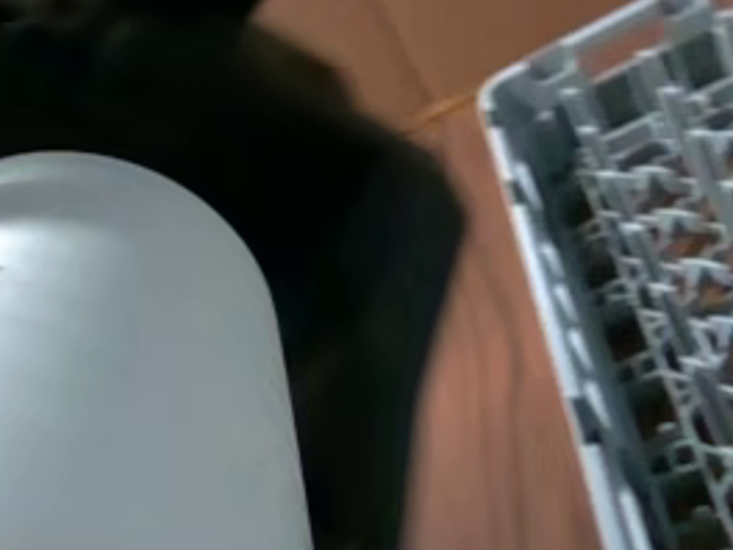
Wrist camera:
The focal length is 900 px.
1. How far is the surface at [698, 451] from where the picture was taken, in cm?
Depth: 46.5 centimeters.
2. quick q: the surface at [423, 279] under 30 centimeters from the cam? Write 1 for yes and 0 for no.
1
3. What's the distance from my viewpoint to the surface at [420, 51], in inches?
The surface at [420, 51] sits about 33.6 inches away.
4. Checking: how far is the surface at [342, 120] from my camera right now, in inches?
Approximately 6.1 inches.
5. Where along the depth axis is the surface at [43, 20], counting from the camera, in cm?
13.7 centimeters.
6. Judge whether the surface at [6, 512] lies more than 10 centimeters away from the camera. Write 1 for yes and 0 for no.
0
